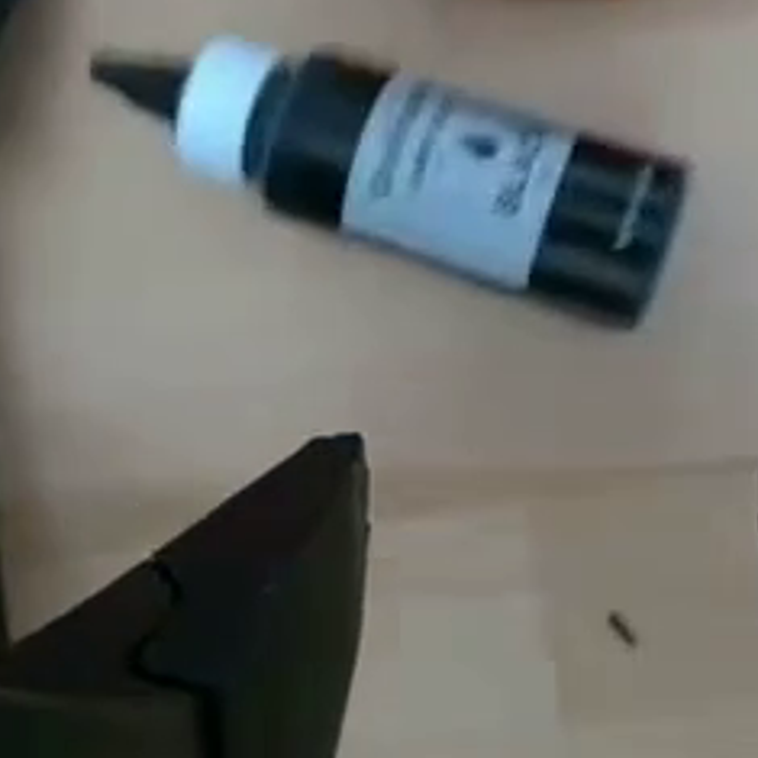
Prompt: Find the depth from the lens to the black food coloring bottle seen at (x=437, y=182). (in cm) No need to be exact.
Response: Estimated at 19 cm.

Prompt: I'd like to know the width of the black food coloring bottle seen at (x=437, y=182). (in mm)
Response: 32 mm, roughly.

